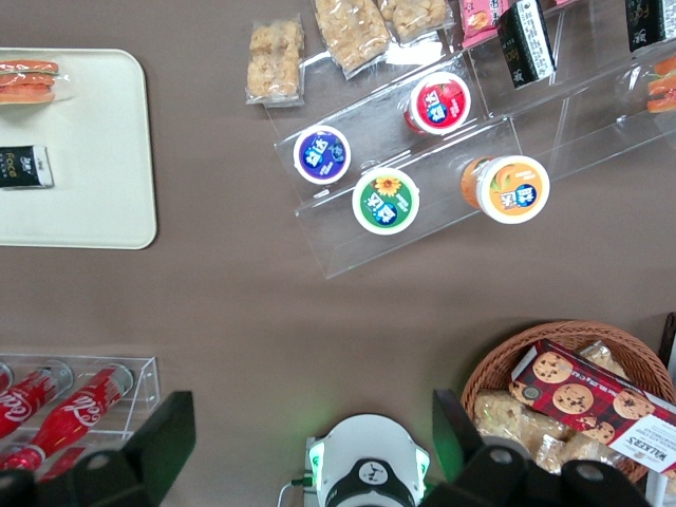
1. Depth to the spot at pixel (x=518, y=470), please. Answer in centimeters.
Close to 9.0 cm.
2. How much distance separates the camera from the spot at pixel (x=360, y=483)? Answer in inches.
Maybe 20.3 in.
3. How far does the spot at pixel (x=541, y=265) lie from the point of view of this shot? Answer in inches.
Roughly 22.5 in.
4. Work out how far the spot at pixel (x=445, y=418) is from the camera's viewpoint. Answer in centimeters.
I'd say 11.9 cm.
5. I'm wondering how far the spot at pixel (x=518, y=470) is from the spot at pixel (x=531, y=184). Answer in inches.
It's about 11.0 in.
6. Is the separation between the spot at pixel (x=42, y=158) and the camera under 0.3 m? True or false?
false
